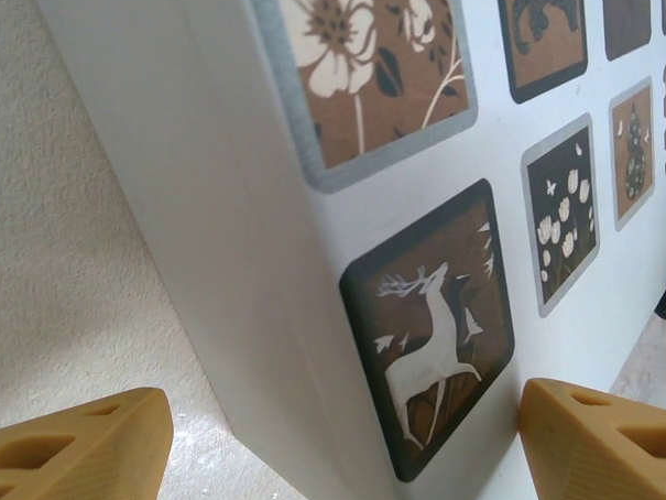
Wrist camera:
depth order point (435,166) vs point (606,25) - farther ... Point (606,25)
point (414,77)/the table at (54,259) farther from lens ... The table at (54,259)
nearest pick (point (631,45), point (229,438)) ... Point (631,45)
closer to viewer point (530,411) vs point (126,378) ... Point (530,411)
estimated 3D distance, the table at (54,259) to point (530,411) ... 0.115 m
